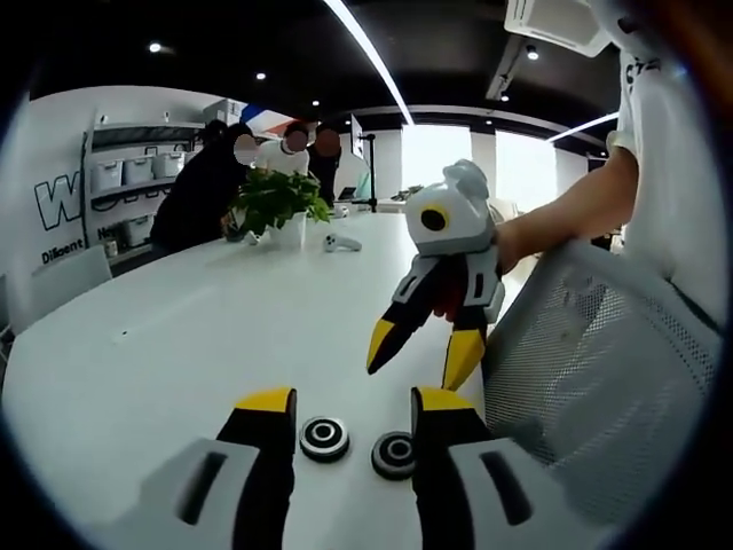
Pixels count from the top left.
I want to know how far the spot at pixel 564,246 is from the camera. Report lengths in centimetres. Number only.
22.3
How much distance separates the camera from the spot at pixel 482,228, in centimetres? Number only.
18.3
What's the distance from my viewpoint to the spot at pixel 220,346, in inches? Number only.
11.9
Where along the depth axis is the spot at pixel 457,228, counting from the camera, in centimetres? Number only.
19.1
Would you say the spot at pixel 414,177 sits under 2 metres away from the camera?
no
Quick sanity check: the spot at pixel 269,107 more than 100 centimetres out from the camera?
yes
